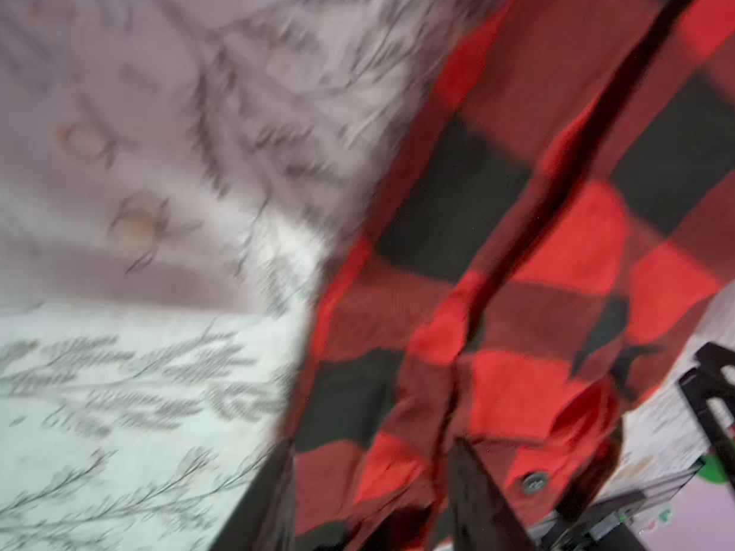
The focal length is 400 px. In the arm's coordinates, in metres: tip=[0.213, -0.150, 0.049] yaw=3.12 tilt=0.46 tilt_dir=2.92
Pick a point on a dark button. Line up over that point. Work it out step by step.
Dark button: at (536, 482)
Going straight down, the gripper lands at: (318, 339)
Gap right in the image ≈ 0.089 m
Gap up in the image ≈ -0.100 m
Image right, in the arm's axes = (cos(yaw), sin(yaw)) = (cos(3.12), sin(3.12)) = (-1.000, 0.022)
Image up, in the arm's axes = (-sin(yaw), cos(yaw)) = (-0.022, -1.000)
Move = gap right × image right + gap up × image up = 0.089 × (-1.000, 0.022) + (-0.100) × (-0.022, -1.000) = (-0.087, 0.102) m
New position = tip + move = (0.213, -0.150) + (-0.087, 0.102) = (0.126, -0.048) m
Length of the move = √((-0.087)² + 0.102²) = 0.134 m
Already lined up (within 0.02 m)? 0.134 ≥ 0.02, so no
